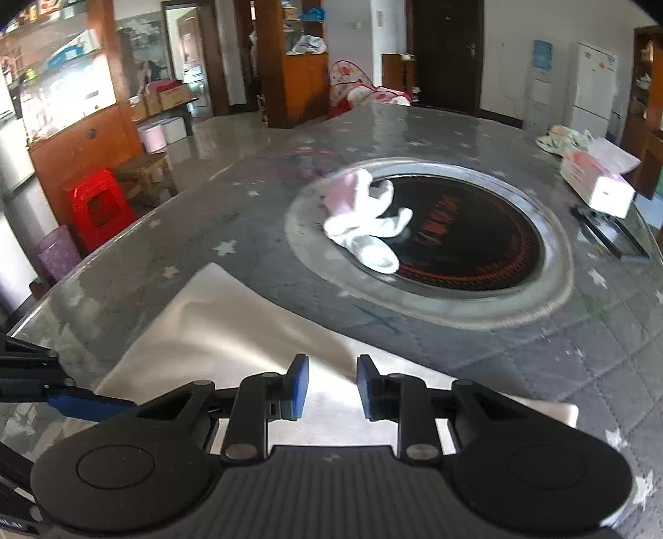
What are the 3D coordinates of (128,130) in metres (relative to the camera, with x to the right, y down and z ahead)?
(-1.327, -1.025, 1.498)

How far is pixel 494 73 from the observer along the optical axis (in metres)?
2.80

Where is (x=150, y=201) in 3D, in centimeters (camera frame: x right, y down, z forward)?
(-114.0, -53.9, 165.0)

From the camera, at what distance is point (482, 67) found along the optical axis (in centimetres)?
284.3

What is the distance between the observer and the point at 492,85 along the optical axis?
292.6 cm

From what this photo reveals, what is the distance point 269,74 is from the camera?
2.61 meters

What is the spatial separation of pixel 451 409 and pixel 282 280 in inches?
7.27

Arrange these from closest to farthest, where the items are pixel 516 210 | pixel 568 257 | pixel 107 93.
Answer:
pixel 568 257
pixel 516 210
pixel 107 93

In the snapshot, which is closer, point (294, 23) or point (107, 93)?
point (107, 93)

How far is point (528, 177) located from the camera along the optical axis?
0.39 meters

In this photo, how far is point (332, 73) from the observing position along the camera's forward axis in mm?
2991

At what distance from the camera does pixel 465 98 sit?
3.29 metres

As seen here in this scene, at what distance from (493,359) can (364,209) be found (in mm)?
167

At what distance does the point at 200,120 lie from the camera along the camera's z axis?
389.2 cm

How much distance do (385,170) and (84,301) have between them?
1.332 ft

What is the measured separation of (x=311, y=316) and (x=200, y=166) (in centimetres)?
270.3

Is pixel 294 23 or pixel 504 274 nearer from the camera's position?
pixel 504 274

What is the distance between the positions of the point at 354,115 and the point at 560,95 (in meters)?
3.70

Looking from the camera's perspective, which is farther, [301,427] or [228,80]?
[228,80]

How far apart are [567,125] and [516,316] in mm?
3893

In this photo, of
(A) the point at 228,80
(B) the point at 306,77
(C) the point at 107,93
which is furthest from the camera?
(A) the point at 228,80

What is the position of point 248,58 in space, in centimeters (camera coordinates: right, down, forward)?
(-113.5, -313.3, 326.2)

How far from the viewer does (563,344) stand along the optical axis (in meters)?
0.18
